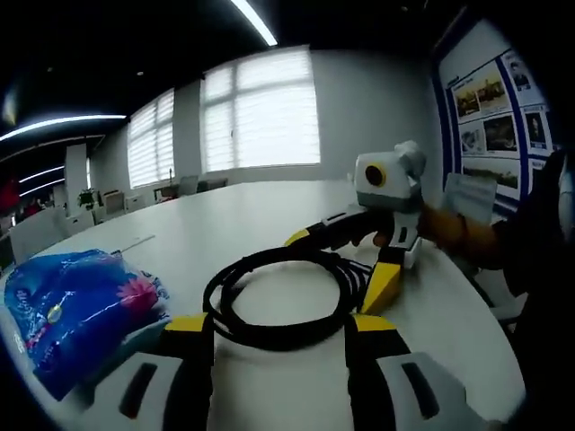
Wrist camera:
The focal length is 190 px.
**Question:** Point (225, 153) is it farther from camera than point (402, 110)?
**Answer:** Yes

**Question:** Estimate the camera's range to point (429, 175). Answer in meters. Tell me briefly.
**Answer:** Estimated at 1.71 metres.

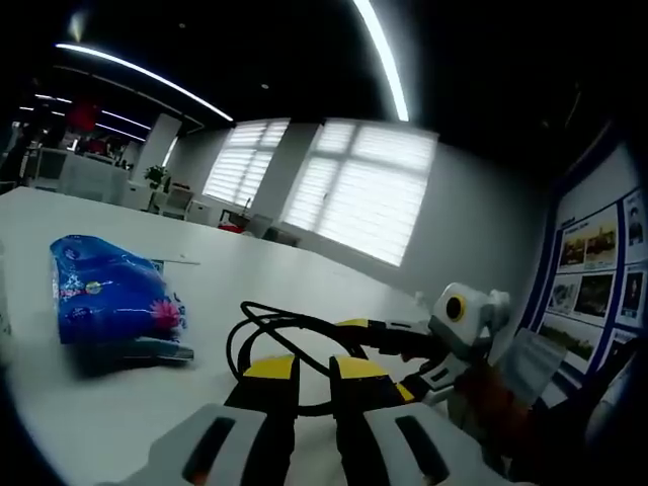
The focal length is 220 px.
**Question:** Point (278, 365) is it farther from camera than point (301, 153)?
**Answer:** No

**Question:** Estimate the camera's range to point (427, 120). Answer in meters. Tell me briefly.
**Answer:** Estimated at 2.07 metres.

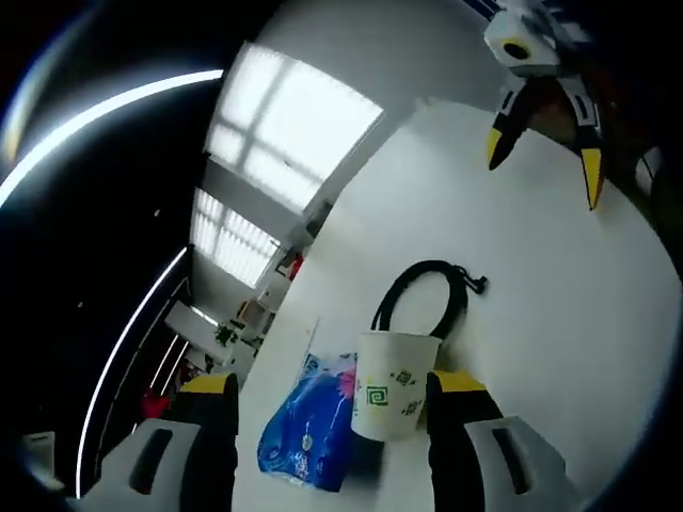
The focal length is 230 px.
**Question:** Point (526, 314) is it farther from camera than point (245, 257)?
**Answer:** No

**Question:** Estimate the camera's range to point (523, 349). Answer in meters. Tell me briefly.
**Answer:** Estimated at 0.12 metres.

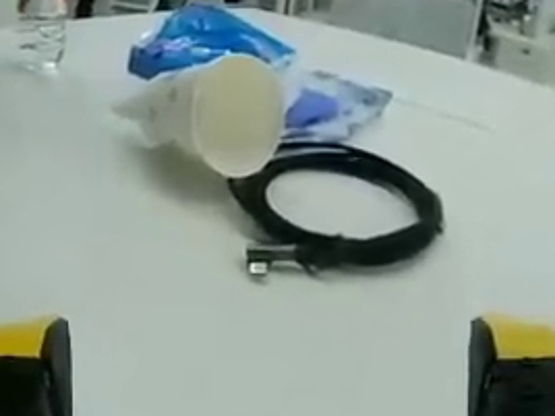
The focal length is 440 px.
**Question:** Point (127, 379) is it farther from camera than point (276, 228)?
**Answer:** No

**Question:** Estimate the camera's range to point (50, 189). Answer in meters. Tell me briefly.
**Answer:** Estimated at 0.25 metres.

